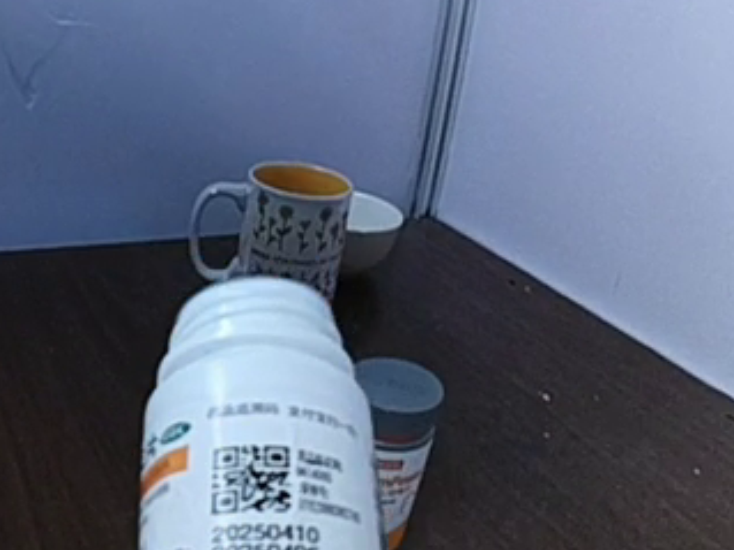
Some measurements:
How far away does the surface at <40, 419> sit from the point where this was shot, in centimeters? Depth: 47.2 cm.
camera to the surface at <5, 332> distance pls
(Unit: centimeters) 55.6 cm, roughly.
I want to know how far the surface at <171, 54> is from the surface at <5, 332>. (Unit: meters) Roughly 0.349 m in a straight line.
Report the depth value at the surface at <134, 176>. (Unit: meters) Around 0.792 m.
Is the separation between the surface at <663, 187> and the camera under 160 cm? Yes
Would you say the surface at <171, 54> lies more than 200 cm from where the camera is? No
